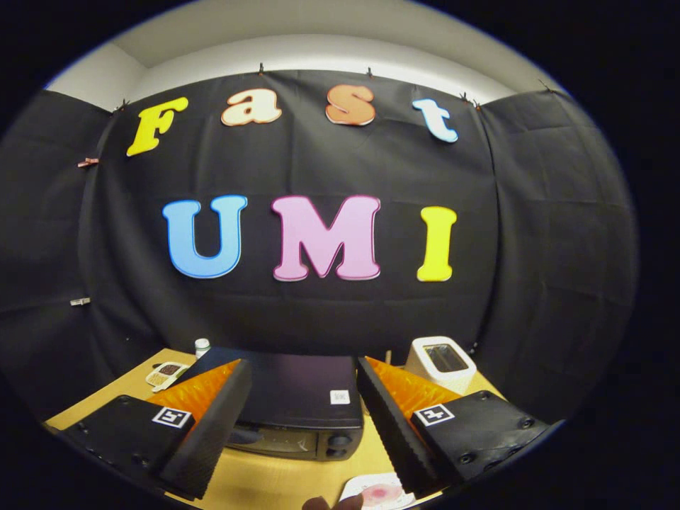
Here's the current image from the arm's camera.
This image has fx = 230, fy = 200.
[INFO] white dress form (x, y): not visible
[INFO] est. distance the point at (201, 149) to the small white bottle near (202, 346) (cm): 79
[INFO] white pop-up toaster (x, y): (441, 363)
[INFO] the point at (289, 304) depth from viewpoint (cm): 77
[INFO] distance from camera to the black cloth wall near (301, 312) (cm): 78
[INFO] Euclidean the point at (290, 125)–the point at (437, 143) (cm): 58
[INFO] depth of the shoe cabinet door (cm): not found
